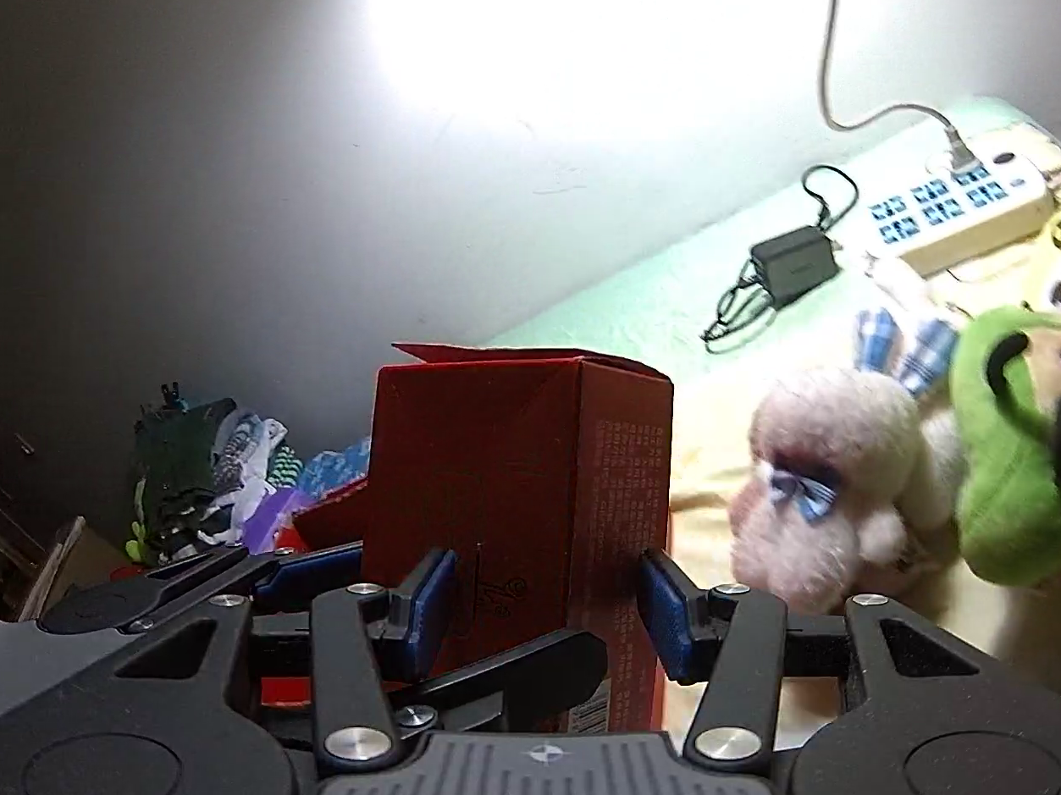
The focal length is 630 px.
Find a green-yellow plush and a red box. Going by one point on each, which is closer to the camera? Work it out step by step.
Green-yellow plush: at (1055, 433), depth: about 16.2 cm
Red box: at (522, 483), depth: about 13.4 cm
Compare the depths: 13.4 < 16.2
Closer: red box
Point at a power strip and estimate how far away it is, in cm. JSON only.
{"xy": [962, 212], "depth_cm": 38.9}
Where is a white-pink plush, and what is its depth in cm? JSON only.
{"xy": [826, 483], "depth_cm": 26.1}
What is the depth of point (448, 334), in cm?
89.3
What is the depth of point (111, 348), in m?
1.058
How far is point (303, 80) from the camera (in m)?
0.665
